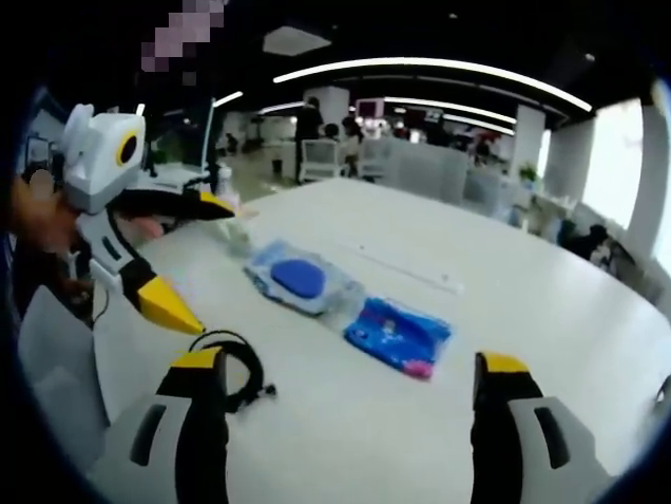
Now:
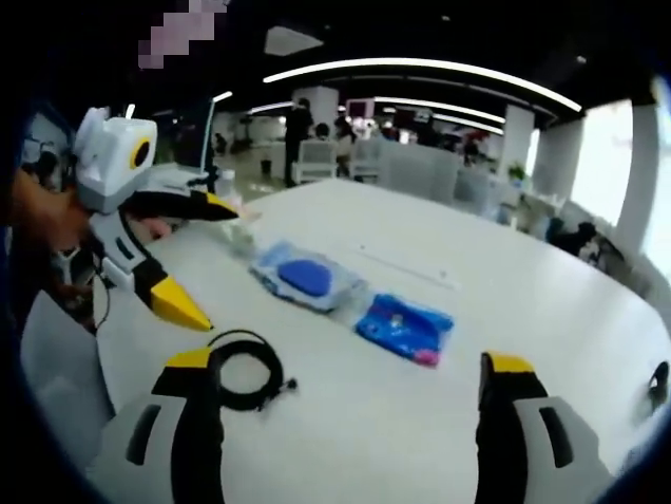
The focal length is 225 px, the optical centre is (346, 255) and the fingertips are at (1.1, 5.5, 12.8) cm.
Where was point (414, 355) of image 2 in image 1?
[405, 366]
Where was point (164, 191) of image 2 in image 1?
[154, 189]
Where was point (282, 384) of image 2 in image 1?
[261, 389]
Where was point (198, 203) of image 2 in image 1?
[192, 201]
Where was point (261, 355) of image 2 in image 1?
[242, 356]
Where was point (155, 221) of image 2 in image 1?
[147, 220]
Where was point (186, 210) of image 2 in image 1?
[179, 209]
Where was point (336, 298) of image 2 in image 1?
[327, 300]
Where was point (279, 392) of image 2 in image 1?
[257, 397]
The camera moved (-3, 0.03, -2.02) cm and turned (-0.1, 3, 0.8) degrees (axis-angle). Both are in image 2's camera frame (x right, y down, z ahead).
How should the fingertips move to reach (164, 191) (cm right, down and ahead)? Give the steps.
In image 1: (154, 189)
Lens distortion: too large to triangulate
Depth by eye ≈ 15.7 cm
Right of the camera ≈ -17.7 cm
Down from the camera ≈ -6.1 cm
Offset = (right, down, depth) - fingertips = (-17.7, -6.1, 15.7) - (1.1, 5.5, 12.8) = (-18.8, -11.6, 2.9) cm
Is that point where the fingertips would close? no
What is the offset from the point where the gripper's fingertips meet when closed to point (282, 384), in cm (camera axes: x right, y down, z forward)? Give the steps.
In image 1: (261, 389)
Lens distortion: too large to triangulate
Depth by eye ≈ 22.4 cm
Right of the camera ≈ -7.5 cm
Down from the camera ≈ 15.2 cm
Offset = (right, down, depth) - fingertips = (-7.5, 15.2, 22.4) - (1.1, 5.5, 12.8) = (-8.6, 9.7, 9.6) cm
Is that point where the fingertips would close? no
